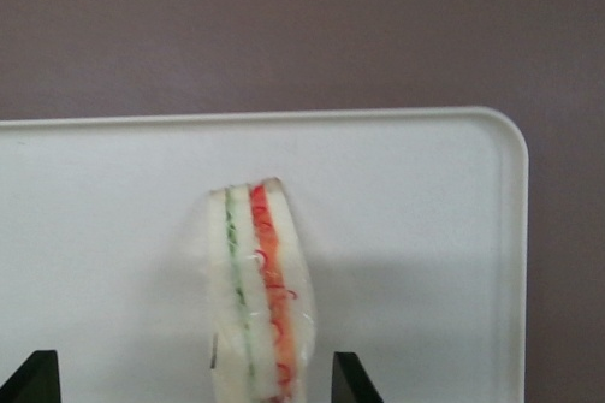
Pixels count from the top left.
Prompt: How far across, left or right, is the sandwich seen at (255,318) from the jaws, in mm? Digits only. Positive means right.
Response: 24

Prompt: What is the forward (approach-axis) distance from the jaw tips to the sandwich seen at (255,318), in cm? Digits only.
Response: 8

